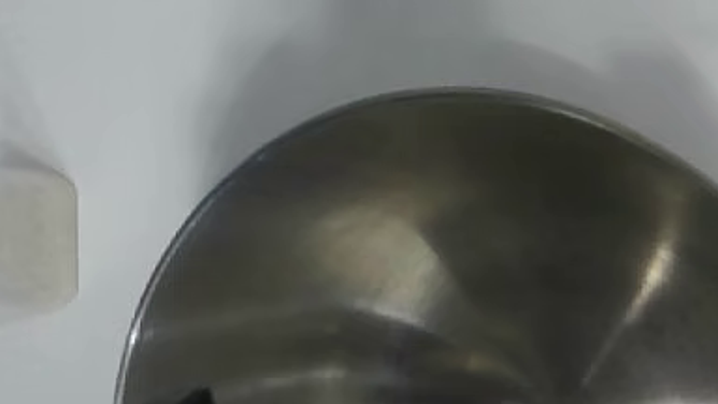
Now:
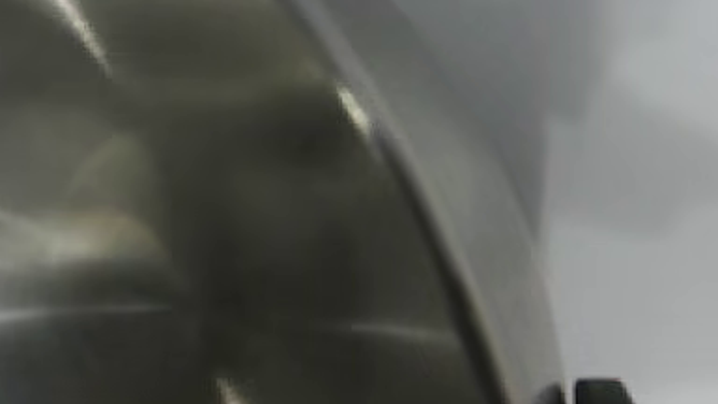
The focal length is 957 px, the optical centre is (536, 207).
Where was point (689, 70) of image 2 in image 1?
out of view
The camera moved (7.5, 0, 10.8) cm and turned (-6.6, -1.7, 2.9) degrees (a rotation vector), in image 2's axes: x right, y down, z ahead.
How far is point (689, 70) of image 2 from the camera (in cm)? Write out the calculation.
Match in image 1: out of view, so can't triangulate
Depth by eye: about 19.7 cm
